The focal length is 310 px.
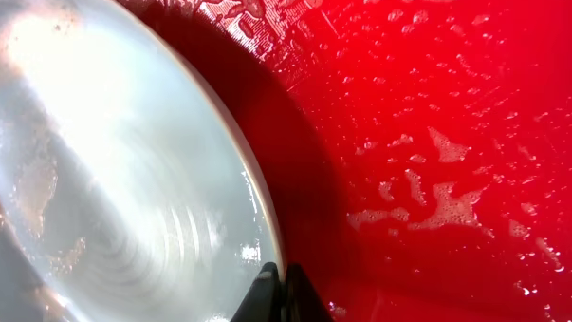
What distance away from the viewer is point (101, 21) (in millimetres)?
96

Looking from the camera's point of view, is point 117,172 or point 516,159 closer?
point 516,159

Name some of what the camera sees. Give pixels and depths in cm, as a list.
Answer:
- plate [106,184]: 11.4 cm
- wet tray [437,136]: 7.9 cm

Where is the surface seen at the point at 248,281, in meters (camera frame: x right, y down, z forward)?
(-0.012, 0.040, 0.100)

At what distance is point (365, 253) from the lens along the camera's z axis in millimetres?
95

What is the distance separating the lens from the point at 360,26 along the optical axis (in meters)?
0.079

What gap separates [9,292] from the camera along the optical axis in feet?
0.449

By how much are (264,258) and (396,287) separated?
42 mm

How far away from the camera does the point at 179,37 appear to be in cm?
10.0

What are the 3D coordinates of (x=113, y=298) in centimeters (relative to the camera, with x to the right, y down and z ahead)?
(-7.2, 5.7, 12.6)

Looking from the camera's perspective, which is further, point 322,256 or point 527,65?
point 322,256

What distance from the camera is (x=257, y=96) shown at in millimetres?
95

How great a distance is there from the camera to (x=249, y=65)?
9.3cm

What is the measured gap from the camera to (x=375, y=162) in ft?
0.285

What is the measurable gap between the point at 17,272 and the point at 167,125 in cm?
11.3

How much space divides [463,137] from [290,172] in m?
0.048

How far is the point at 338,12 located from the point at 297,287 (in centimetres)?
7.0
